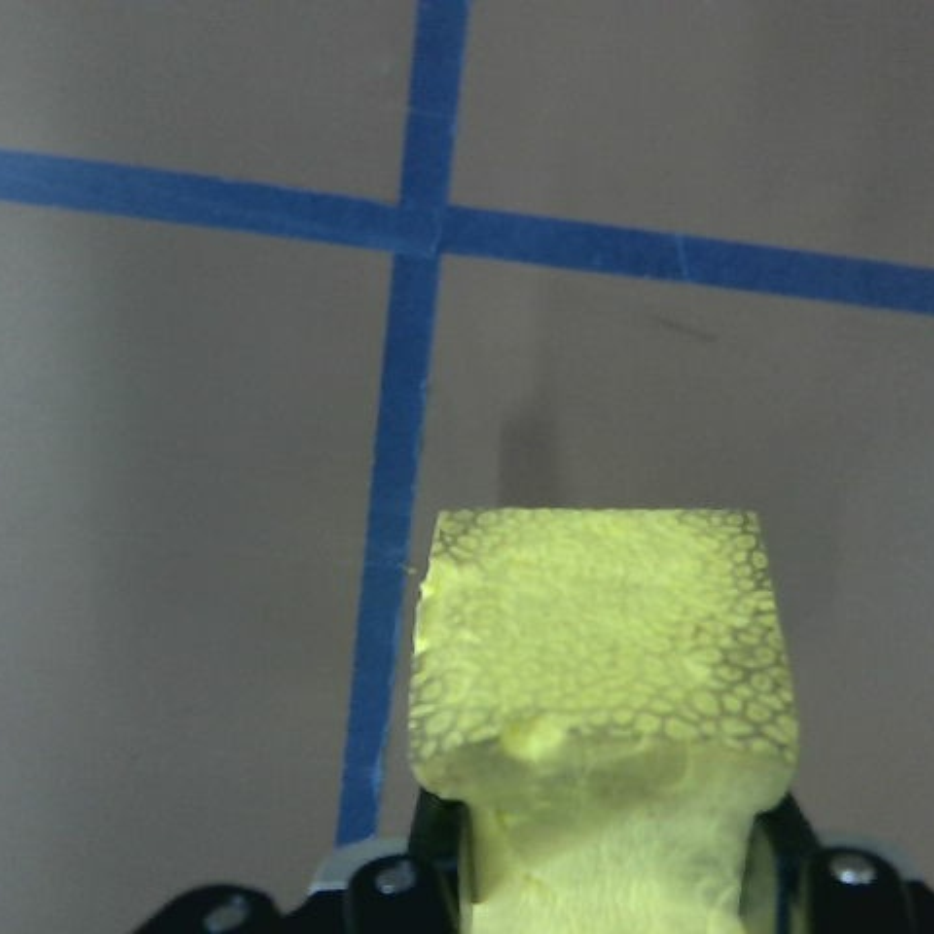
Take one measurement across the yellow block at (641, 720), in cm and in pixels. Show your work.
Physical span ≈ 5.7 cm
Edge pixels: (409, 720), (798, 720)
Span in the image = 798 - 409 = 389 px
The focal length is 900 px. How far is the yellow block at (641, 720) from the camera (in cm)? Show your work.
Distance = focal length · physical span / span in the image = 900 · 5.7 / 389 = 13.2 cm
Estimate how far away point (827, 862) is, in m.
0.11
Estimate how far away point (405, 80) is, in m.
0.18
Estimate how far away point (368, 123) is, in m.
0.18
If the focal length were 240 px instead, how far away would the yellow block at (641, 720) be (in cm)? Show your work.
Distance = focal length · physical span / span in the image = 240 · 5.7 / 389 = 3.5 cm
